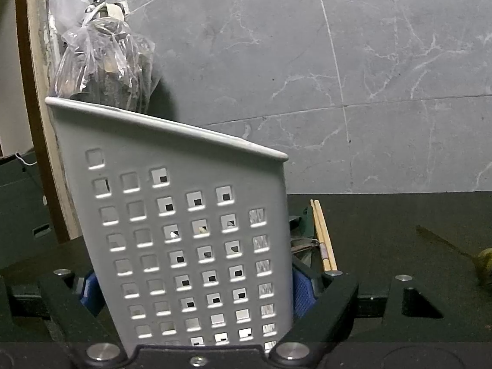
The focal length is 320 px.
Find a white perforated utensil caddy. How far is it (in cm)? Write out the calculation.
Position in the image: (181, 209)
Endpoints: (81, 226), (287, 219)
Apparent size = √((287 - 81)² + (226 - 219)²) = 206 px
True size ≈ 7.0 cm
Depth = focal length · true size / apparent size = 320 · 7.0 / 206 = 10.9 cm
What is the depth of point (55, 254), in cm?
44.6
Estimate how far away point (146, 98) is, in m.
0.57
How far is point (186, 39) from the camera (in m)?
0.60
